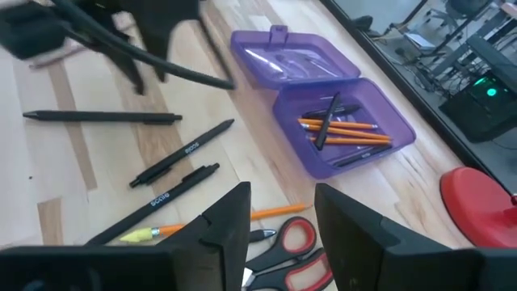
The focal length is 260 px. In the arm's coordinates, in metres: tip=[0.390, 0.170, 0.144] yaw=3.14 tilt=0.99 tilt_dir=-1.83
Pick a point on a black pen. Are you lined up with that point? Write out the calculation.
Black pen: pixel (158, 170)
Where the gripper would land, going straight down: (205, 261)
Error right in the image ≈ -0.057 m
Error up in the image ≈ 0.081 m
Image right, in the arm's axes = (cos(yaw), sin(yaw)) = (cos(3.14), sin(3.14)) = (-1.000, 0.002)
Image up, in the arm's axes = (-sin(yaw), cos(yaw)) = (-0.002, -1.000)
Move = error right · image right + error up · image up = -0.057 · (-1.000, 0.002) + 0.081 · (-0.002, -1.000) = (0.057, -0.081) m
New position = tip + move = (0.390, 0.170) + (0.057, -0.081) = (0.447, 0.089) m
Distance to move = √(0.057² + (-0.081)²) = 0.099 m
Lined up (within 0.02 m)? 0.099 ≥ 0.02, so no
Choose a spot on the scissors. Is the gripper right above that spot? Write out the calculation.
Scissors: pixel (275, 258)
Where the gripper would land, going straight down: (205, 261)
Error right in the image ≈ 0.065 m
Error up in the image ≈ 0.006 m
Image right, in the arm's axes = (cos(yaw), sin(yaw)) = (cos(3.14), sin(3.14)) = (-1.000, 0.002)
Image up, in the arm's axes = (-sin(yaw), cos(yaw)) = (-0.002, -1.000)
Move = error right · image right + error up · image up = 0.065 · (-1.000, 0.002) + 0.006 · (-0.002, -1.000) = (-0.065, -0.006) m
New position = tip + move = (0.390, 0.170) + (-0.065, -0.006) = (0.325, 0.164) m
Distance to move = √((-0.065)² + (-0.006)²) = 0.065 m
Lined up (within 0.02 m)? 0.065 ≥ 0.02, so no
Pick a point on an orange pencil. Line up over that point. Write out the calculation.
Orange pencil: pixel (342, 124)
Where the gripper would land, going straight down: (205, 261)
Error right in the image ≈ 0.189 m
Error up in the image ≈ 0.210 m
Image right, in the arm's axes = (cos(yaw), sin(yaw)) = (cos(3.14), sin(3.14)) = (-1.000, 0.002)
Image up, in the arm's axes = (-sin(yaw), cos(yaw)) = (-0.002, -1.000)
Move = error right · image right + error up · image up = 0.189 · (-1.000, 0.002) + 0.210 · (-0.002, -1.000) = (-0.189, -0.210) m
New position = tip + move = (0.390, 0.170) + (-0.189, -0.210) = (0.201, -0.040) m
Distance to move = √((-0.189)² + (-0.210)²) = 0.283 m
Lined up before the move (within 0.02 m)? 0.283 ≥ 0.02, so no
